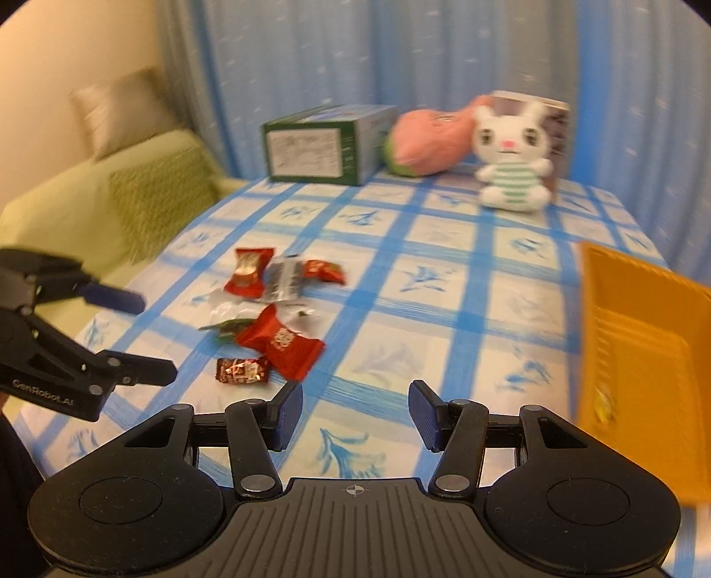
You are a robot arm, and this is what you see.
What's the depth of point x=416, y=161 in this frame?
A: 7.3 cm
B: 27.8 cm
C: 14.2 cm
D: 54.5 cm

D: 54.5 cm

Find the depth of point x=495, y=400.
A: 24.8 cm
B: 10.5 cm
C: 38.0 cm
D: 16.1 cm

A: 24.8 cm

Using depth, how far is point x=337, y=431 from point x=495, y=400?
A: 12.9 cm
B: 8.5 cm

A: 12.9 cm

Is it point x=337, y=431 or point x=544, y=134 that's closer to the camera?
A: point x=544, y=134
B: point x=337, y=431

B: point x=337, y=431

